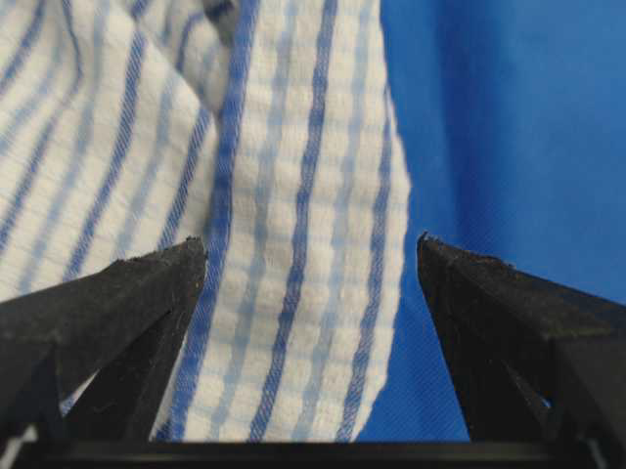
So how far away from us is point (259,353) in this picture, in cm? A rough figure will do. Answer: 19 cm.
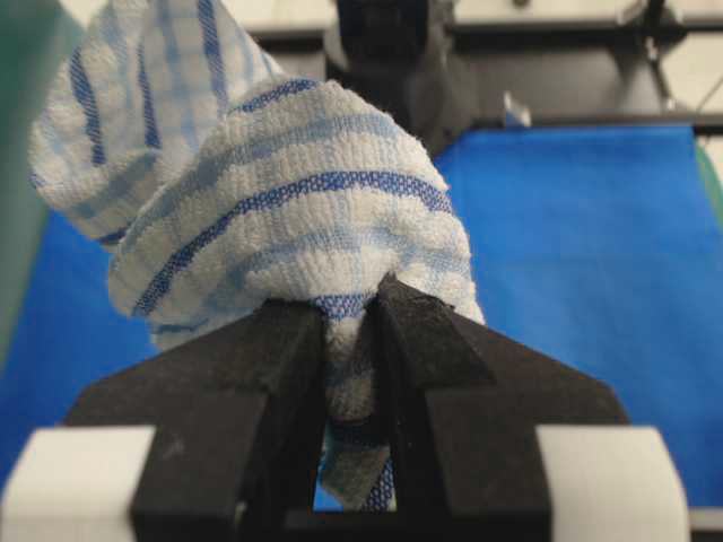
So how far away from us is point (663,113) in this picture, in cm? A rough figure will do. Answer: 78 cm.
